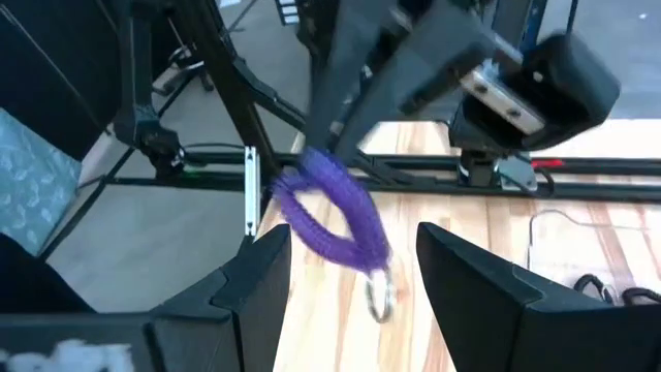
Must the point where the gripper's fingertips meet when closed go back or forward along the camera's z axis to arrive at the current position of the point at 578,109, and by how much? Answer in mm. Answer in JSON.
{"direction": "forward", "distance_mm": 31}

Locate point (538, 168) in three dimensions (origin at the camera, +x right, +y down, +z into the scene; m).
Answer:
(0.337, -0.026, 0.536)

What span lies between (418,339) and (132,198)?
2067 mm

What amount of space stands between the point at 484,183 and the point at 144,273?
5.425 feet

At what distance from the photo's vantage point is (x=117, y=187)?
6.968 ft

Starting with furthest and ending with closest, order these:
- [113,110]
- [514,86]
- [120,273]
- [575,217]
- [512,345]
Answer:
[113,110] → [120,273] → [575,217] → [514,86] → [512,345]

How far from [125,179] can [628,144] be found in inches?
95.68

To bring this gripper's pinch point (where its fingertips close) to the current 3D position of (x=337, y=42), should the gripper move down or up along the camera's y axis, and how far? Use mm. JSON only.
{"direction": "up", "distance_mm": 68}

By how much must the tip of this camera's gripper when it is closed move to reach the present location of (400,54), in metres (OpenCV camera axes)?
(0.015, -0.065, 0.010)

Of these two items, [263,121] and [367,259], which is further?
[263,121]

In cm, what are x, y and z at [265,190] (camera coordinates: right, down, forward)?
(-12.1, 1.1, 64.7)

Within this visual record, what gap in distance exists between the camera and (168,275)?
5.230ft

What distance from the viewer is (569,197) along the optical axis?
20.01 inches

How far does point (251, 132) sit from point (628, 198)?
57.9 centimetres

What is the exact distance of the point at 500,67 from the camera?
0.487ft

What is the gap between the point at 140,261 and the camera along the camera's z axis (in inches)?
66.40

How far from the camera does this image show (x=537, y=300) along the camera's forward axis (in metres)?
0.059

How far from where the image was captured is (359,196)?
96 mm

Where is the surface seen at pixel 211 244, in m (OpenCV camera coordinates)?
(-0.588, 0.297, 1.676)

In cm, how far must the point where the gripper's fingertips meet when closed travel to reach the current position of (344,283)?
40.8

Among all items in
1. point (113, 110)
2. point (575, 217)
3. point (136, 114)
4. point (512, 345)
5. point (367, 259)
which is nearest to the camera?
point (512, 345)

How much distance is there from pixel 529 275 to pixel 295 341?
439 mm

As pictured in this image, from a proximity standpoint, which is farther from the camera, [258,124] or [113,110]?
[113,110]

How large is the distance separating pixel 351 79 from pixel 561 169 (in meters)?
0.557

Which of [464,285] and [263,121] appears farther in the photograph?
[263,121]

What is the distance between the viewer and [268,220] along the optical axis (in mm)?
603

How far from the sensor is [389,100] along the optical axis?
11.9cm
